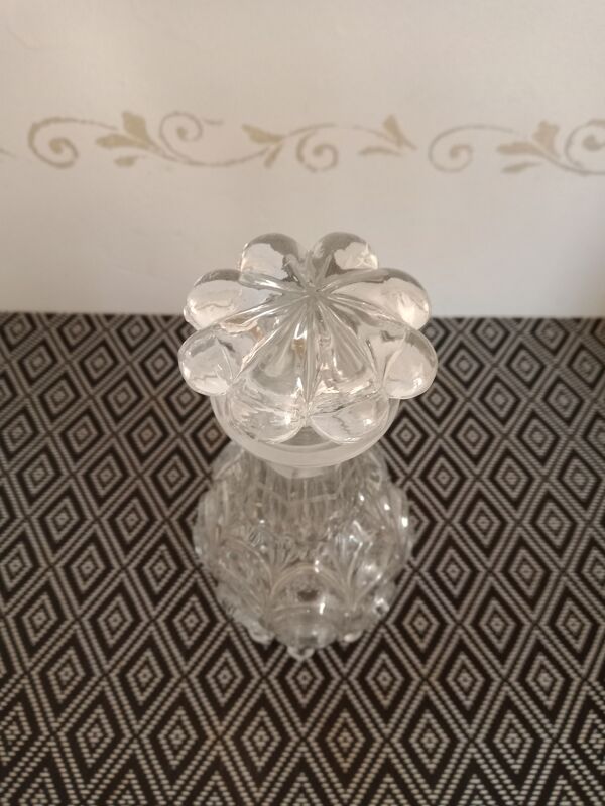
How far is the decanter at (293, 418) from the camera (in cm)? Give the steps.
Edge pixels: (290, 237), (303, 658)
Real size ≈ 17.6 cm
Apparent size = √((303 - 290)² + (658 - 237)²) = 421 px
Focal length ≈ 630 px
Depth = focal length × real size / apparent size = 630 × 17.6 / 421 = 26.3 cm
